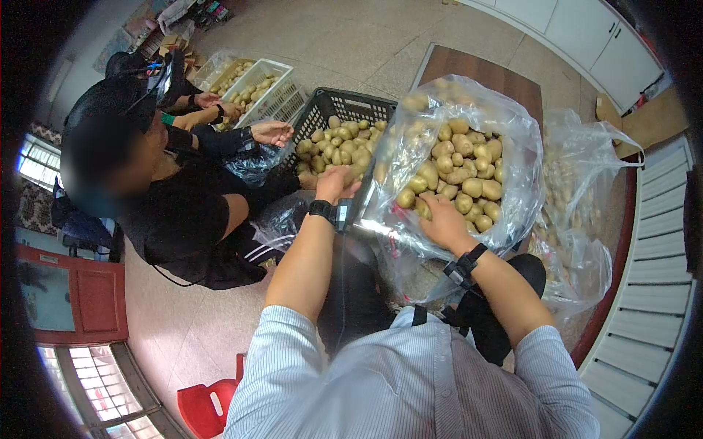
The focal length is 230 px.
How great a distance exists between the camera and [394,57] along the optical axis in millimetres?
1106

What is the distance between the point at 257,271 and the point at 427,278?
615 millimetres

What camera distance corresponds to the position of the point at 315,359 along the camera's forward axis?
0.26 meters

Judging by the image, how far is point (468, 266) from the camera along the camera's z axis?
1.311ft

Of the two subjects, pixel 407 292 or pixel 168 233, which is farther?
pixel 407 292

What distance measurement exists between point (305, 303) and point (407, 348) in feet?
0.59

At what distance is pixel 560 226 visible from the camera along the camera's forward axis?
60.3cm

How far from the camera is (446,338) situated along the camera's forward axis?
1.089 ft

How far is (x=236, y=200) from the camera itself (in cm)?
49.5

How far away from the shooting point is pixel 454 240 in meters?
0.42

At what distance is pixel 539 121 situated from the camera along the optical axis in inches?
24.56

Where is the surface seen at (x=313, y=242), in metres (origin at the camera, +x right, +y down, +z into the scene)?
(-0.078, 0.033, 0.378)

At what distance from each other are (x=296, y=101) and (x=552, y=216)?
130.0cm

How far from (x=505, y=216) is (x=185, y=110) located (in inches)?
53.70

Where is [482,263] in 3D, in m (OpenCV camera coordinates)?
(0.222, 0.073, 0.360)

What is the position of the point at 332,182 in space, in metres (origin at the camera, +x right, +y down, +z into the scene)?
(-0.057, -0.086, 0.472)

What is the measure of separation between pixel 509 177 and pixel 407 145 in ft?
0.95

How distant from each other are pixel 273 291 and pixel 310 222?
146 millimetres

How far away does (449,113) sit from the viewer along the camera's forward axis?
0.49 meters
